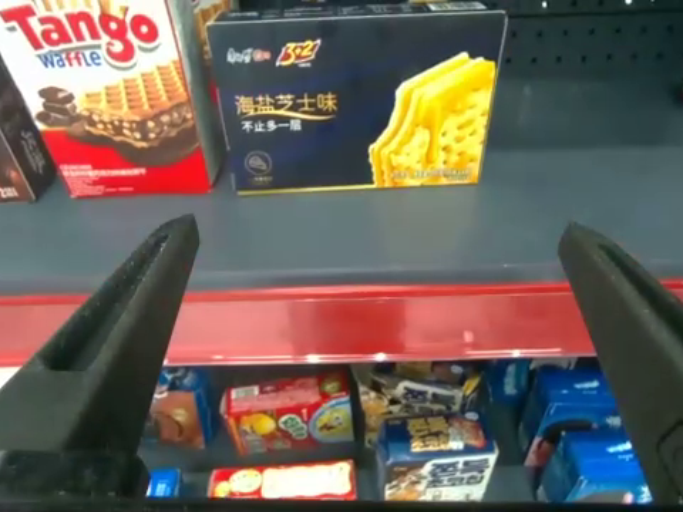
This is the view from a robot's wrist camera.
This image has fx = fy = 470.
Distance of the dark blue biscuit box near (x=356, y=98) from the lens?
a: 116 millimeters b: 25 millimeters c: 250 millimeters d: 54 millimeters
c
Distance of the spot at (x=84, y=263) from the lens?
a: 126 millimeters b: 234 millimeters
b
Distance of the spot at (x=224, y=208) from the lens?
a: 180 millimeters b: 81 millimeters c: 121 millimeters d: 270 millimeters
d
